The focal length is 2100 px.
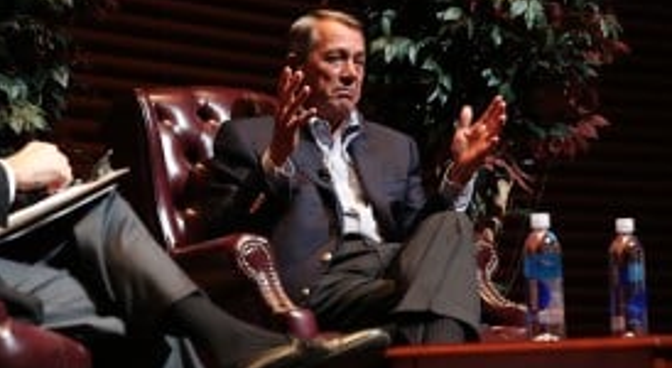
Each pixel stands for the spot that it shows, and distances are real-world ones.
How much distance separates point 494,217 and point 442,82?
1.49 ft

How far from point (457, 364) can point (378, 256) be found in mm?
1127

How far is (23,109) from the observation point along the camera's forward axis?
5.57 meters

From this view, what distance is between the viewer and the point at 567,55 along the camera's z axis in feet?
20.7

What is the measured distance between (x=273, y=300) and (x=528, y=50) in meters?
2.09

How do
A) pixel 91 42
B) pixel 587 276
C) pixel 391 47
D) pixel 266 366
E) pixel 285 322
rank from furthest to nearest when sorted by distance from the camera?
pixel 587 276 → pixel 91 42 → pixel 391 47 → pixel 285 322 → pixel 266 366

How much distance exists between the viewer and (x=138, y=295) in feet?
11.7

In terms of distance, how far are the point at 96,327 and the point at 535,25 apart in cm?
283

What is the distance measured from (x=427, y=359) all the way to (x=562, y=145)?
2949mm

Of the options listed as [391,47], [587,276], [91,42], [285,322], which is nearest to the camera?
[285,322]

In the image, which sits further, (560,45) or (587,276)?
(587,276)

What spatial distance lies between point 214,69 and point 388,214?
321 cm

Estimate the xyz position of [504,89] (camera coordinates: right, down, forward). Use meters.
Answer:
(0.49, -0.28, 6.16)

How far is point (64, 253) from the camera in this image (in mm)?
3722

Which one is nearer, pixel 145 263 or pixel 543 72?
pixel 145 263

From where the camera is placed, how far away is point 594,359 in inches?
134

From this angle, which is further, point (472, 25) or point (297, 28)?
point (472, 25)

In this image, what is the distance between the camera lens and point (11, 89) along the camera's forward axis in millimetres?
5562

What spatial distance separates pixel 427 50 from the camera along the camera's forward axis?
619 centimetres

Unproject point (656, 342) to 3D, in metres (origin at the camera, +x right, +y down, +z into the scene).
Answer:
(0.51, 0.25, 3.33)

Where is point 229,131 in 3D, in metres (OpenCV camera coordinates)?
(-0.24, -0.12, 4.79)

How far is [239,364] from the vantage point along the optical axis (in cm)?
352

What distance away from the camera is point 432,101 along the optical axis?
20.4 ft
